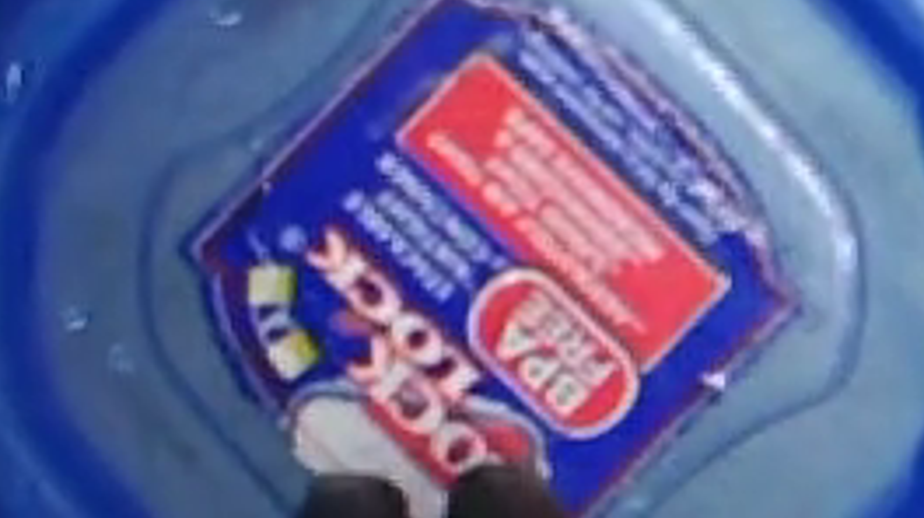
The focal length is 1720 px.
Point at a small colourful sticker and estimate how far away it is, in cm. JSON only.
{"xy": [495, 264], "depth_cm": 13.4}
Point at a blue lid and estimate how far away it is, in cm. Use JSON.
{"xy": [540, 82], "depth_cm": 13.8}
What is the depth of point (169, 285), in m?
0.136
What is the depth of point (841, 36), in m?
0.139
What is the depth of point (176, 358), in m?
0.135
